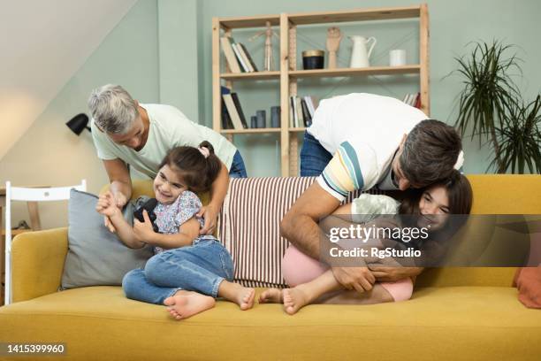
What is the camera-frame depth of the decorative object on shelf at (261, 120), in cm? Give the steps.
Edges: (260, 109), (260, 128)
Actual size across the view: about 13.2 cm
Size in pixels = 128 - 109 = 19 px
Focal length: about 670 px
Distance = focal length * actual size / size in pixels = 670 * 13.2 / 19 = 465.5 cm
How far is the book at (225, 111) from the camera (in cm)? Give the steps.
Edges: (224, 86), (228, 129)
Actual size across the view: about 31.1 cm
Size in pixels = sqrt((228 - 224)^2 + (129 - 86)^2) = 43 px
Distance = focal length * actual size / size in pixels = 670 * 31.1 / 43 = 484.6 cm
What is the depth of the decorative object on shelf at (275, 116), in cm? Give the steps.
Edges: (275, 105), (275, 127)
Actual size across the view: about 15.8 cm
Size in pixels = 127 - 105 = 22 px
Distance = focal length * actual size / size in pixels = 670 * 15.8 / 22 = 481.2 cm
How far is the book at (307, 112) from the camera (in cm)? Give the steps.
Edges: (303, 97), (308, 127)
Actual size across the view: about 21.3 cm
Size in pixels = sqrt((308 - 303)^2 + (127 - 97)^2) = 30 px
Distance = focal length * actual size / size in pixels = 670 * 21.3 / 30 = 475.7 cm
